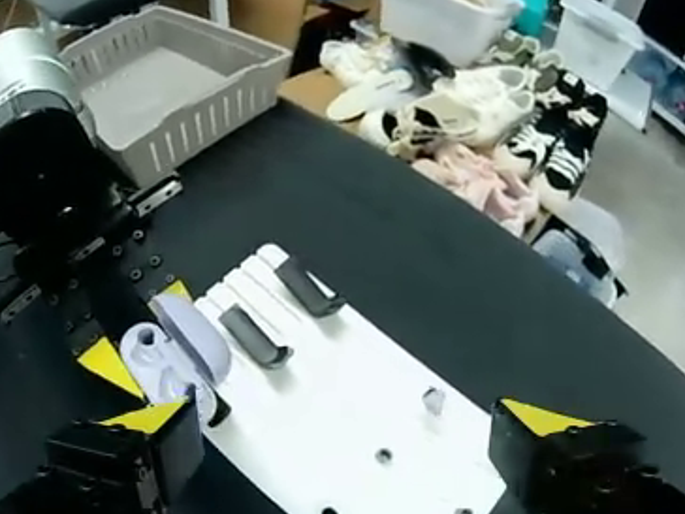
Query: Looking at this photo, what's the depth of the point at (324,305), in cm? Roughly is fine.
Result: 31
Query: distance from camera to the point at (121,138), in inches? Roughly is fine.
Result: 18
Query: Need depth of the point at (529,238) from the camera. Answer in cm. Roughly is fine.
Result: 76
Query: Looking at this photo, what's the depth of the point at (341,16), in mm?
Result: 1733
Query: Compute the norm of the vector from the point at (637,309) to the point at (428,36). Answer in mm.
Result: 1289
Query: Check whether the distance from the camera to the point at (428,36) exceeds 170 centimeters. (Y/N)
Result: N
